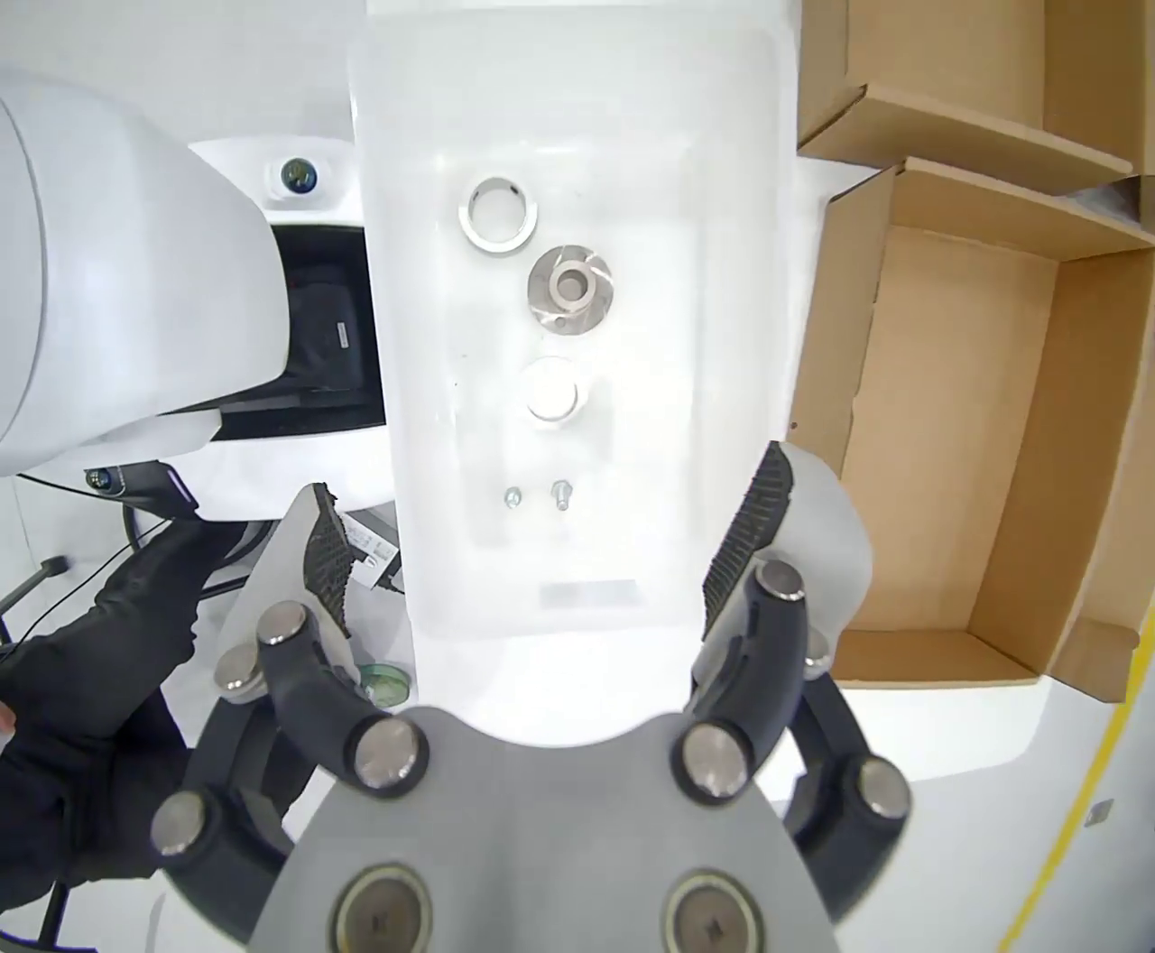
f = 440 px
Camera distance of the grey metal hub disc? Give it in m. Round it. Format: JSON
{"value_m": 0.27}
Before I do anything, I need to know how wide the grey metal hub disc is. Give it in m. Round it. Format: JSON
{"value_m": 0.06}
